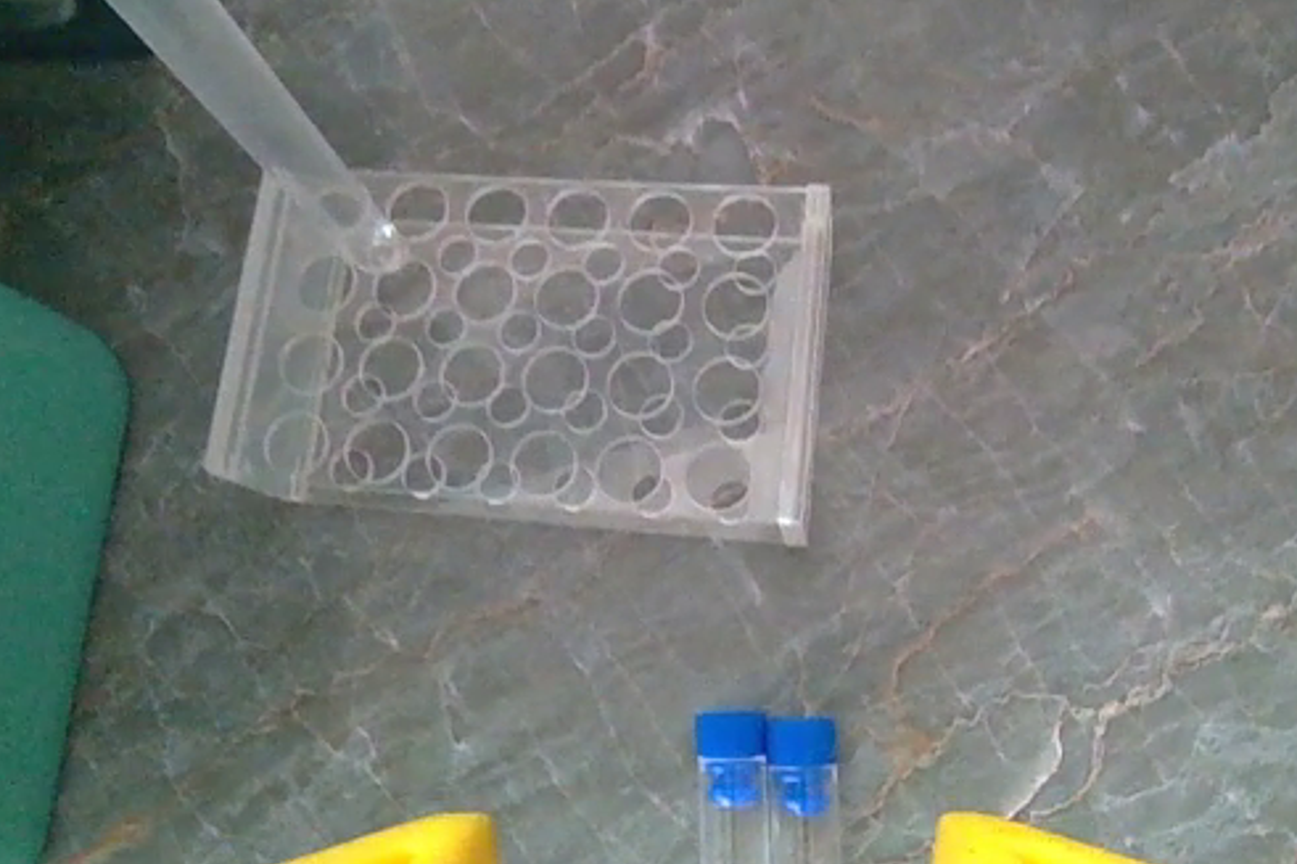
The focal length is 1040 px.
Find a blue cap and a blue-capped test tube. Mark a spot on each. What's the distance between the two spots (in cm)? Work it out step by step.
Blue cap: at (730, 735), depth ≈ 22.7 cm
Blue-capped test tube: at (735, 838), depth ≈ 23.3 cm
Offset in the image plane ≈ 2.5 cm
Depth offset = 23.3 − 22.7 = 0.6 cm
Straight-line distance = √(offset in the image plane² + depth offset²) = √(2.5² + 0.6²) = 2.6 cm
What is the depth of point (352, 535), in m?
0.258
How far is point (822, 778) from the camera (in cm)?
22.5
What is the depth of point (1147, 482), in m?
0.238
